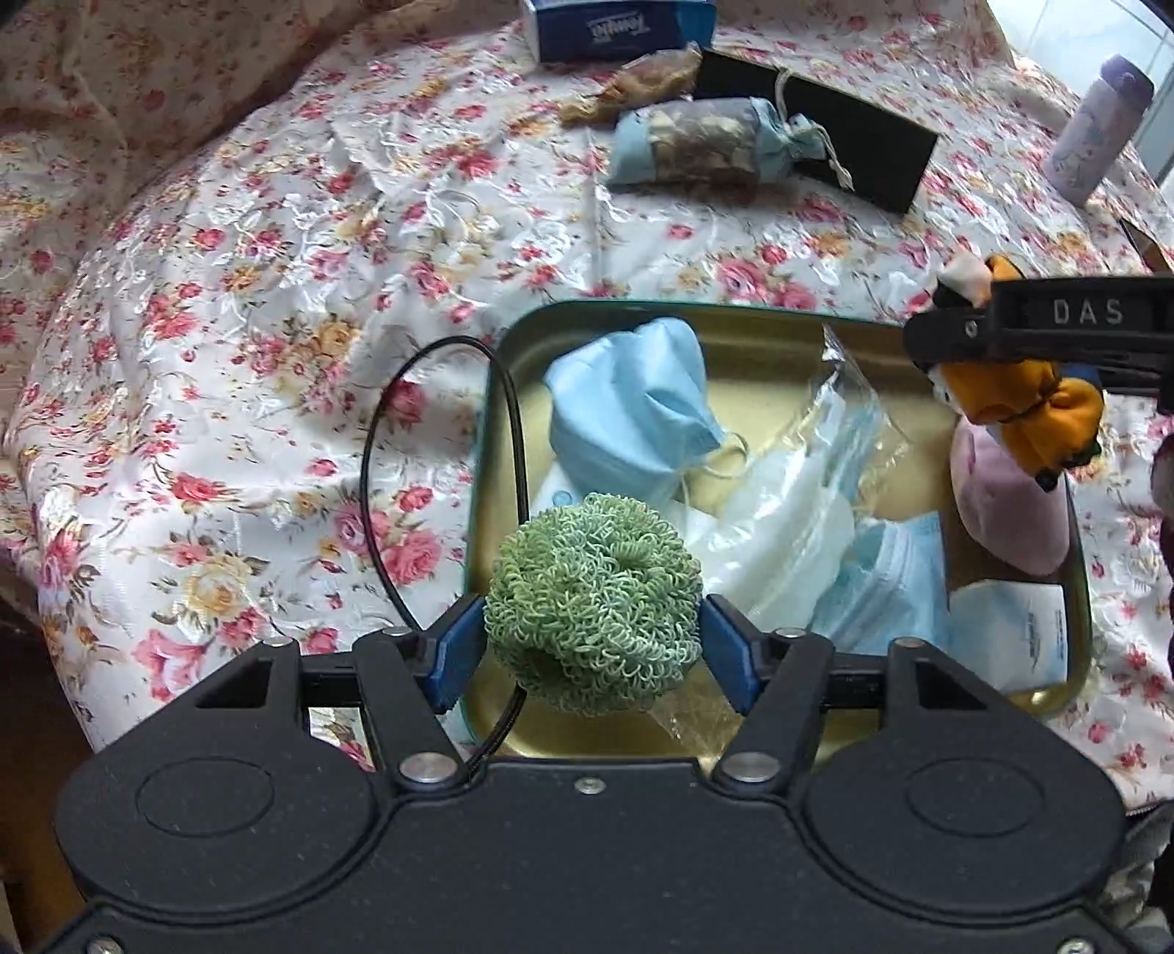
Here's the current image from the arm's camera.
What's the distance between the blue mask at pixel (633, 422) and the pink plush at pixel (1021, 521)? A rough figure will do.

About 18 centimeters

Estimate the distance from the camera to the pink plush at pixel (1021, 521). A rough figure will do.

About 19 centimeters

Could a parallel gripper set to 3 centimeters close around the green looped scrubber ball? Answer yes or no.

No

